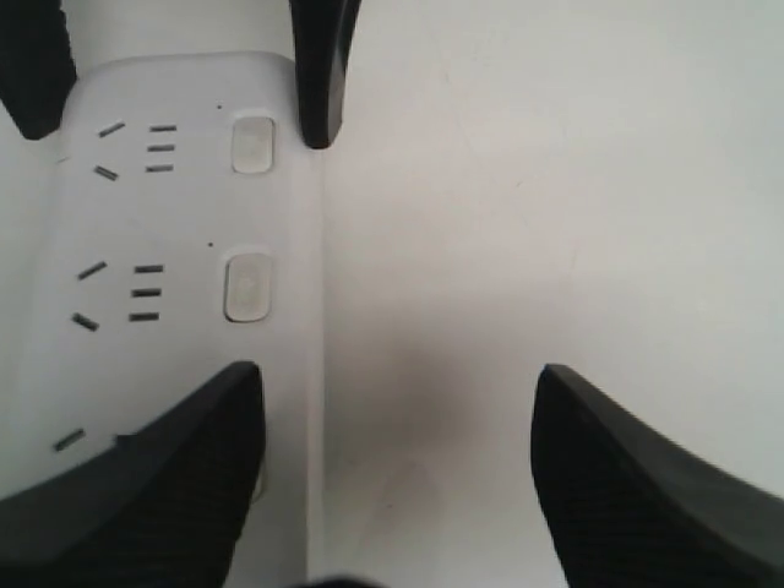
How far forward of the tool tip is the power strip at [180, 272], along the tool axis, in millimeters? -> 46 mm
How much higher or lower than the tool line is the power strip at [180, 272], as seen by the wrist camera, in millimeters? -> Up 18 mm
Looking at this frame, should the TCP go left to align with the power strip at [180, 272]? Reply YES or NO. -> YES
